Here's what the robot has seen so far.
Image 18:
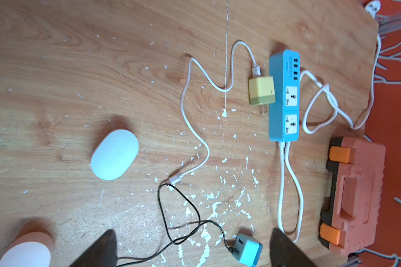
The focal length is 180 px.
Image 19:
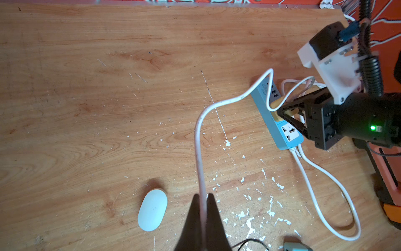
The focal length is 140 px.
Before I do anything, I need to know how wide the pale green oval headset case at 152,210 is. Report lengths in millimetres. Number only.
41
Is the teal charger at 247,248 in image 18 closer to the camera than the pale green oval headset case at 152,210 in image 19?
nope
